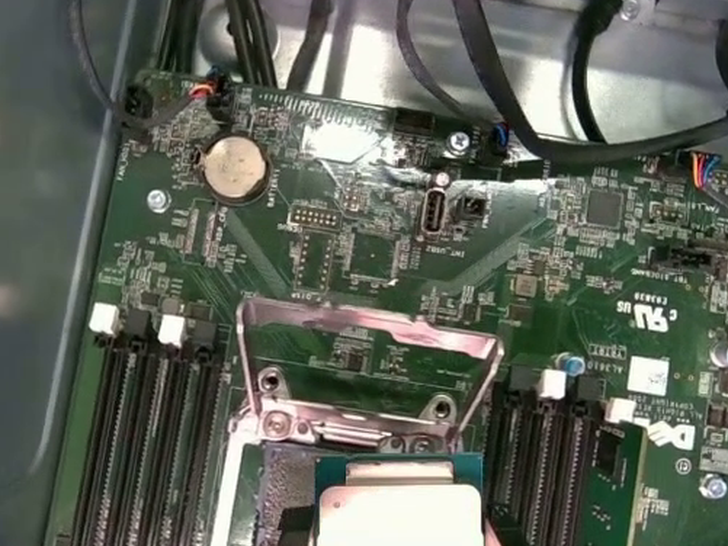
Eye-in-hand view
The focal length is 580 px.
1. Tell me if the spot at (459, 330) is nearer to the camera than 0.084 m.
(1) No
(2) Yes
1
2. between the spot at (182, 68) and the spot at (77, 89) which is further from camera
(1) the spot at (182, 68)
(2) the spot at (77, 89)
1
3. how far apart the spot at (670, 440) and the spot at (616, 327)
(1) 0.041 m
(2) 0.069 m
(3) 0.114 m
(4) 0.190 m
1
4. What distance separates the spot at (616, 327) from the camera?
(1) 0.088 m
(2) 0.190 m
(3) 0.409 m
(4) 0.881 m
2
5. Give me the range from the camera to the spot at (657, 324).
(1) 0.190 m
(2) 0.125 m
1
6. Is the spot at (86, 116) less than 0.09 m away from where the picture was taken?
(1) Yes
(2) No
2
7. What is the distance between the camera and the spot at (670, 440)?
(1) 0.434 m
(2) 0.285 m
(3) 0.187 m
(4) 0.122 m
3
